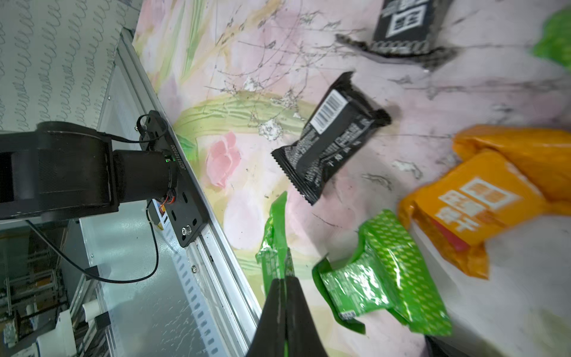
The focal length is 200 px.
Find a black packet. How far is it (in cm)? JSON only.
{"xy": [343, 122], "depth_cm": 13.1}
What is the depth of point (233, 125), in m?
0.222
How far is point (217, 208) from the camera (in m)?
0.245
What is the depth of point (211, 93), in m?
0.240
